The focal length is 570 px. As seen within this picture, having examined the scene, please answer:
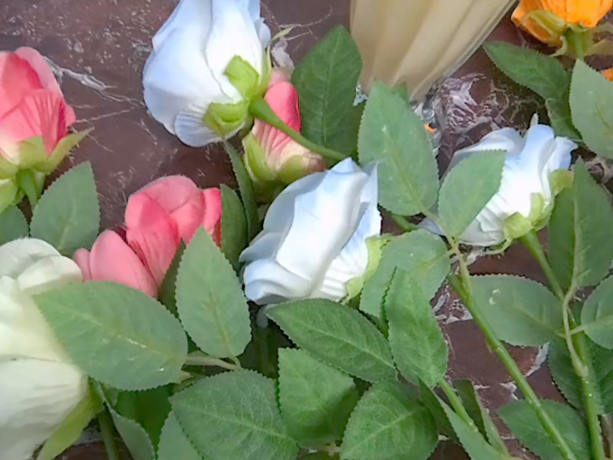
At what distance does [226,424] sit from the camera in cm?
22.5

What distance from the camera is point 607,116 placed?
1.328ft

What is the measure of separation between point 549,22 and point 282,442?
1.084 ft

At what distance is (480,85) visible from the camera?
437 mm

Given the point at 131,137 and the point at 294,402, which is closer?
the point at 294,402

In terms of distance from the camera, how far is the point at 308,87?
1.056 ft

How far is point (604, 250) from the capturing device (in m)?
0.319

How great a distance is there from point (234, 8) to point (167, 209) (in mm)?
100

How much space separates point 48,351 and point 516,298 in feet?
0.812

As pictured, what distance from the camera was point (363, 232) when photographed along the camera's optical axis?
0.853ft

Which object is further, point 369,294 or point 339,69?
point 339,69

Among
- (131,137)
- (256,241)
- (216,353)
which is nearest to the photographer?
(216,353)

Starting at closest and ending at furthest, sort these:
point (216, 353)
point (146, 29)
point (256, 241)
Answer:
point (216, 353) → point (256, 241) → point (146, 29)

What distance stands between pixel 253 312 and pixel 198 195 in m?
0.062

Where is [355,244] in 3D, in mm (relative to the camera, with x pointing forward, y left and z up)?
(258, -20, -8)

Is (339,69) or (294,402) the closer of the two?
(294,402)

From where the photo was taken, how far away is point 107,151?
34.2 cm

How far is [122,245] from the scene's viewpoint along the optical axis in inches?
10.54

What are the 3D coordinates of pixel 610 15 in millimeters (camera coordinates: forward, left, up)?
(503, -227, 147)

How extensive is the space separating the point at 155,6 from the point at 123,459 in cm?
29.2

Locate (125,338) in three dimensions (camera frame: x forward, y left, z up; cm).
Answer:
(22.0, 7.3, -4.1)

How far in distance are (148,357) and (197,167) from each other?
0.497ft

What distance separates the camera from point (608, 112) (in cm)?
40.5
